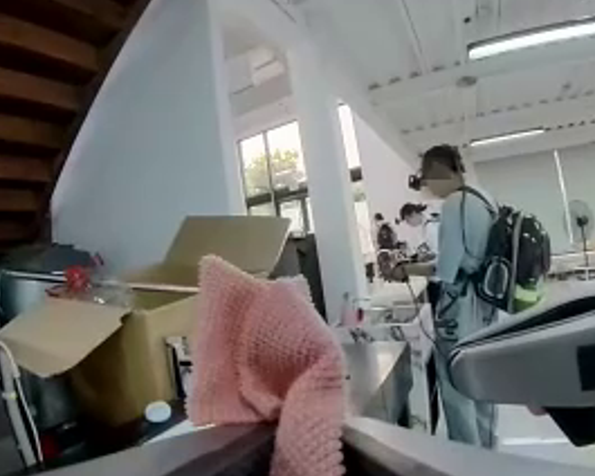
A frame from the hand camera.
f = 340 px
> depth check: the spot at (360, 252) vs the spot at (70, 59), which is farther
The spot at (360, 252)
> Is the spot at (349, 99) nearer than 6.1 meters to the camera or not? (yes/no)
Yes
> Need depth of the spot at (344, 46) from the camera. Report lengths in meters.
~2.69 meters
